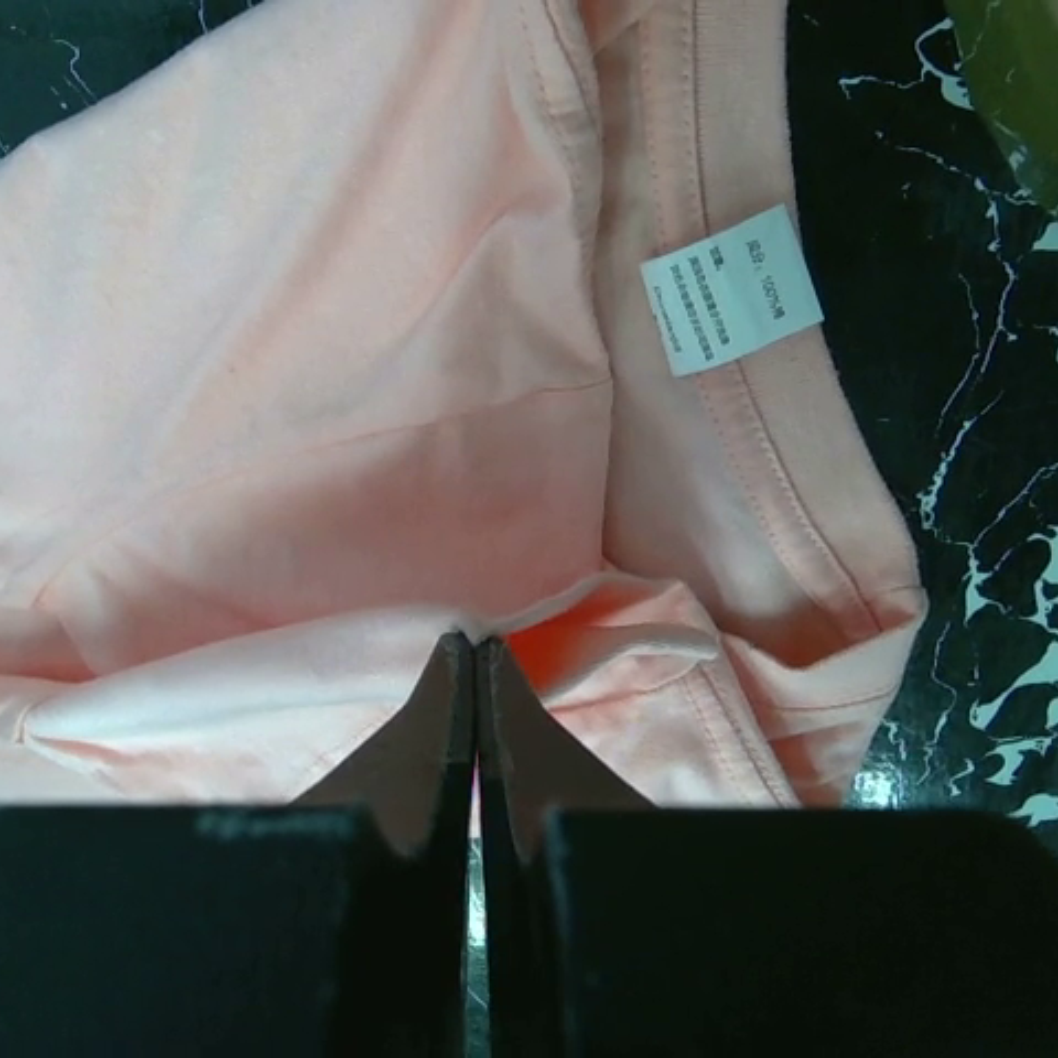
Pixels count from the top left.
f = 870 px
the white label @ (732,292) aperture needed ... 31mm.
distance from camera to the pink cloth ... 228mm.
